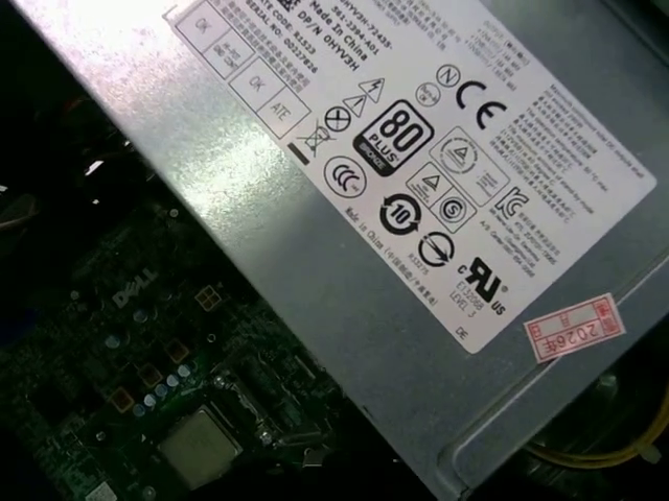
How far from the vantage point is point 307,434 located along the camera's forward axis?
0.677 feet

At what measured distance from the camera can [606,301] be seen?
67 millimetres

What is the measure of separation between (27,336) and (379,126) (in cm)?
22.9

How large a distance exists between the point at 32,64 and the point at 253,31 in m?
0.096

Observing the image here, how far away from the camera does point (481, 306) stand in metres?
0.068

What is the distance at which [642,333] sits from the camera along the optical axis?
66 millimetres

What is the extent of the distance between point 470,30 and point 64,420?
24.6 cm

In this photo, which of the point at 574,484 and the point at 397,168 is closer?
the point at 397,168

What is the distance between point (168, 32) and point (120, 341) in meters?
0.181

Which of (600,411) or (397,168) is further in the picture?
(600,411)

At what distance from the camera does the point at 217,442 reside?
202mm

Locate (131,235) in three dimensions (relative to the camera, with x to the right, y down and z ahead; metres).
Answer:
(-0.107, -0.011, 0.215)

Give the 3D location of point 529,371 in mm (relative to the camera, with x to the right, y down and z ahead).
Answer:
(32, 19, 67)

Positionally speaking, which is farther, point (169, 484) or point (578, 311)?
point (169, 484)

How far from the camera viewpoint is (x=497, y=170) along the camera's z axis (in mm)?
69

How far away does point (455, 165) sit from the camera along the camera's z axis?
0.227 feet

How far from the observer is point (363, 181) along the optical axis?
2.74 inches
